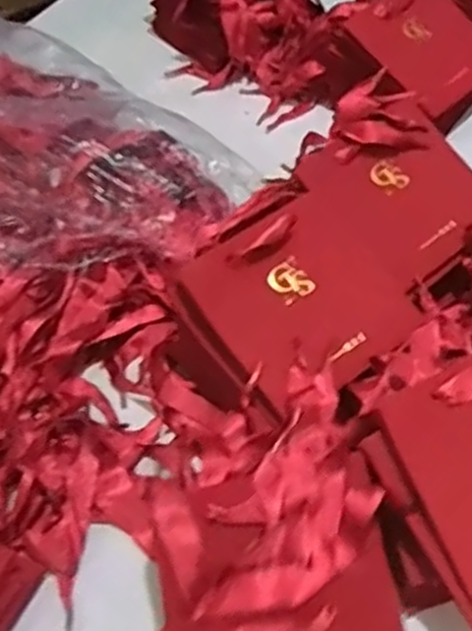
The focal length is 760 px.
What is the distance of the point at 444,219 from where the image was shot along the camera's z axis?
0.641 meters

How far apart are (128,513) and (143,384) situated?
119 mm

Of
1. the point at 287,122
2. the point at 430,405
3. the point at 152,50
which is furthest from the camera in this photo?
the point at 152,50

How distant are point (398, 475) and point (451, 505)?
1.48 inches

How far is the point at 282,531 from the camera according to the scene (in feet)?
1.501

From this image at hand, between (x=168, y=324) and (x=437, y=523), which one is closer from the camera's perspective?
(x=437, y=523)

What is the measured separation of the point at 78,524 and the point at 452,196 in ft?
1.331

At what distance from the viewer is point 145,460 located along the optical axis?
60.9 centimetres

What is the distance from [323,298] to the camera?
0.576 metres

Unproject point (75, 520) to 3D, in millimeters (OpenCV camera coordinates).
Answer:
(-118, 152, 581)

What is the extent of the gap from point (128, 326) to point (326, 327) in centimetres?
19.1

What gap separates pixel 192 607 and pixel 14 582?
0.151 meters

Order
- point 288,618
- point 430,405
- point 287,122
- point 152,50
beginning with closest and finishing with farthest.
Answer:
1. point 288,618
2. point 430,405
3. point 287,122
4. point 152,50

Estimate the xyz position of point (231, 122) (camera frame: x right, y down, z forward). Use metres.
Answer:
(-0.004, -0.221, 0.880)

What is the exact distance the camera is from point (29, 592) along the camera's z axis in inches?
21.63

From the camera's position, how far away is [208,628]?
0.441 m

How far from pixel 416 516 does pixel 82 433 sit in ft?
0.878

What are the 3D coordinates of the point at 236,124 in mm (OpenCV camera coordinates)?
(2, -217, 873)

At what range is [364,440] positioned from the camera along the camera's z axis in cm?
49.5

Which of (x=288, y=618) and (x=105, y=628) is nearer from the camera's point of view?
(x=288, y=618)

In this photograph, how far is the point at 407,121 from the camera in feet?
2.114

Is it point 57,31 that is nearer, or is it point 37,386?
point 37,386

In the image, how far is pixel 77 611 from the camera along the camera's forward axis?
54.3cm
